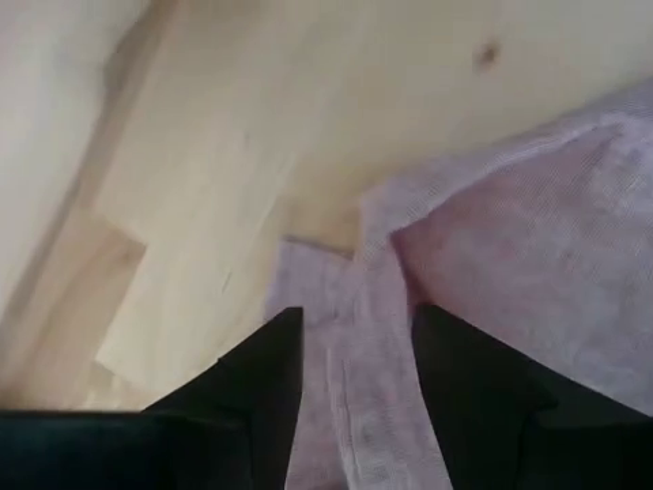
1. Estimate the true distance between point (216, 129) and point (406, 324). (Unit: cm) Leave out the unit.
13.1
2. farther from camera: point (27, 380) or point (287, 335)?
point (27, 380)
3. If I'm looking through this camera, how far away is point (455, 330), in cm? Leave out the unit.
8.6
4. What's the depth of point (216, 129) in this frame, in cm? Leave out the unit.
21.3
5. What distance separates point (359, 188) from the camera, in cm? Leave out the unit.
20.6
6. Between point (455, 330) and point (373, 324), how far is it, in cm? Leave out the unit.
12.8
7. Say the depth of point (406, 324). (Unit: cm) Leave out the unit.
21.2
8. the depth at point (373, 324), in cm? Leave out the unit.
21.2
